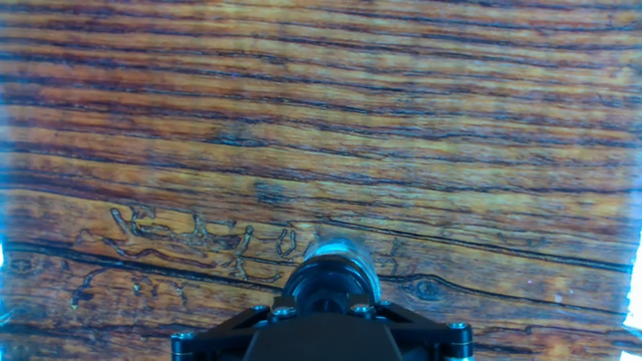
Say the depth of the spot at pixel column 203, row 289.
43.8 centimeters
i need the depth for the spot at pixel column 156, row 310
44.1 centimeters
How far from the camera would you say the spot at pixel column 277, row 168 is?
42.6 centimeters
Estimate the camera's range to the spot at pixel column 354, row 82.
41.8 centimeters
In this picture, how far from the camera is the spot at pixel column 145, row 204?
43.3 centimeters
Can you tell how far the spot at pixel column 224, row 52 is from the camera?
41.9 centimeters
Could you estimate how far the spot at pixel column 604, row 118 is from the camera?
41.4 centimeters
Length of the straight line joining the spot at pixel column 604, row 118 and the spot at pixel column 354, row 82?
23.0 centimeters
